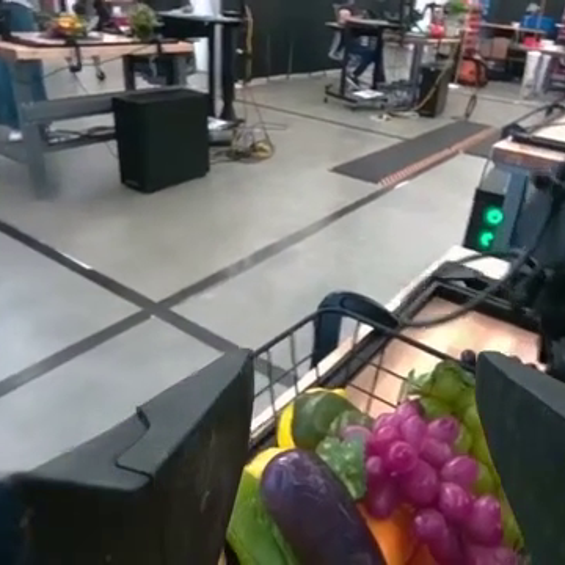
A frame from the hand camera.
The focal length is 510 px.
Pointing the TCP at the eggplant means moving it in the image down.
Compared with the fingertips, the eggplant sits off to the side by 1.9 centimetres to the left.
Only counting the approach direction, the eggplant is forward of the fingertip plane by 10.3 centimetres.
